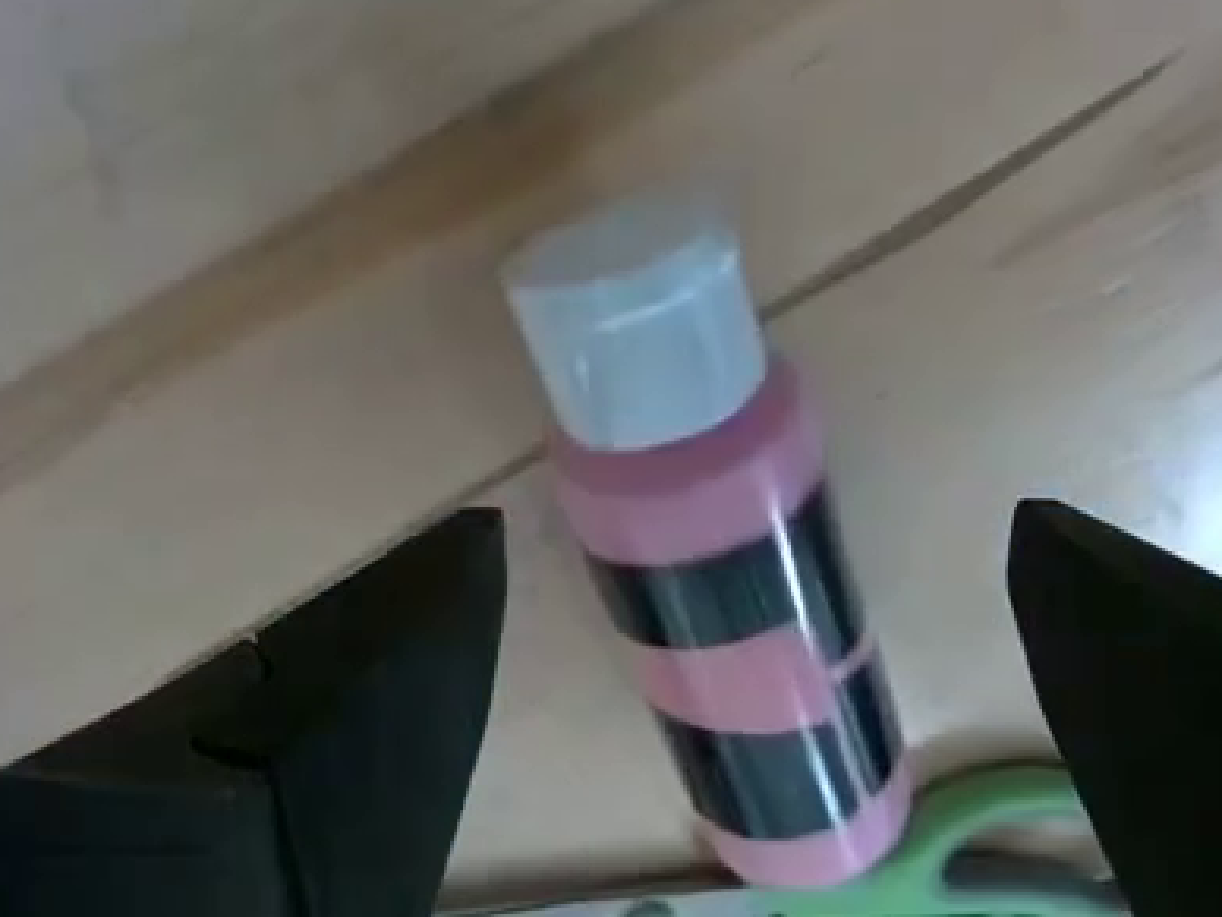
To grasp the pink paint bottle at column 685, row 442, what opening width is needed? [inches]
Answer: ~1.2 inches
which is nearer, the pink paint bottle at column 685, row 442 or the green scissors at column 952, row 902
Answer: The pink paint bottle
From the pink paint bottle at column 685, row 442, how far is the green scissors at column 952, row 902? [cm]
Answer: ~13.0 centimeters
